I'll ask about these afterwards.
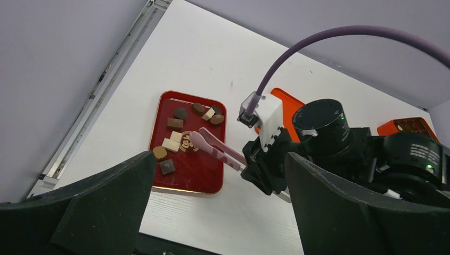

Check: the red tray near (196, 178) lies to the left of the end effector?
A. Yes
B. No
A
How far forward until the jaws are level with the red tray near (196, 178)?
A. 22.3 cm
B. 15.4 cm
B
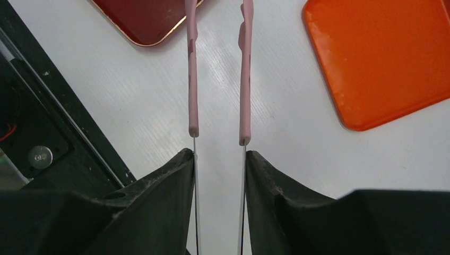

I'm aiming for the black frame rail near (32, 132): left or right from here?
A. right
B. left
B
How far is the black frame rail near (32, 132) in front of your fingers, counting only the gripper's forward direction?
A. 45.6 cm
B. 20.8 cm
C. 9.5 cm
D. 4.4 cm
C
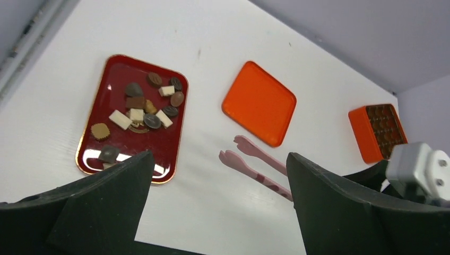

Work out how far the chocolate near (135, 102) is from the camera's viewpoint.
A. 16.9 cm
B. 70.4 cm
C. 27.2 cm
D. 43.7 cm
D
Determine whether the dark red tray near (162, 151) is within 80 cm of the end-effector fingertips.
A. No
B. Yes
B
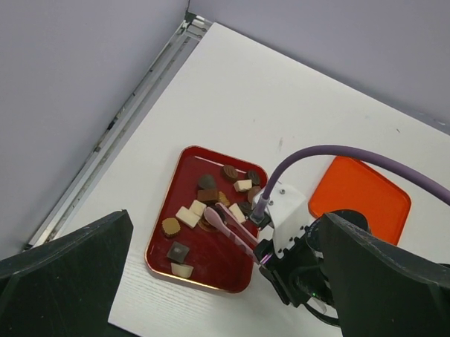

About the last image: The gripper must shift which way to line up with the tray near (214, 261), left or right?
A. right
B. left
B
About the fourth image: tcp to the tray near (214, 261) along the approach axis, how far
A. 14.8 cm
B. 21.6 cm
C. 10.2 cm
A
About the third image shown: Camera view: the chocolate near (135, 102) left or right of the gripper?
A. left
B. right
A
